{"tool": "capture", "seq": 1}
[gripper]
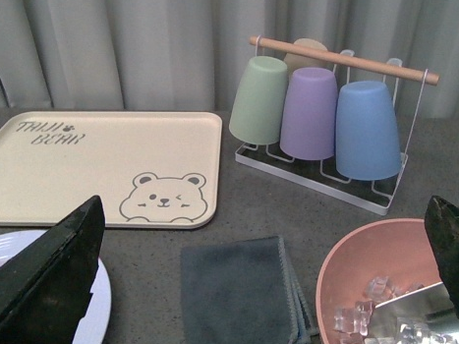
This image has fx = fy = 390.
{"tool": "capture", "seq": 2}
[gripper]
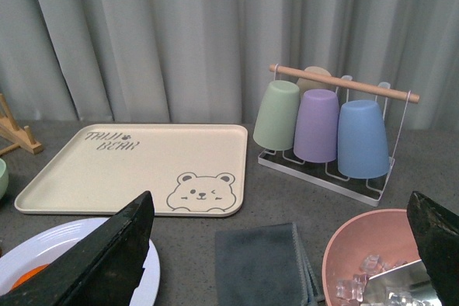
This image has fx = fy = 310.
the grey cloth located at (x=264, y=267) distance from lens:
40.4 centimetres.
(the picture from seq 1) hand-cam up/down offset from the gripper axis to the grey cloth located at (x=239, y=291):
28.9 centimetres down.
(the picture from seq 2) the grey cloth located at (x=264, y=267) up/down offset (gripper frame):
28.8 centimetres down.
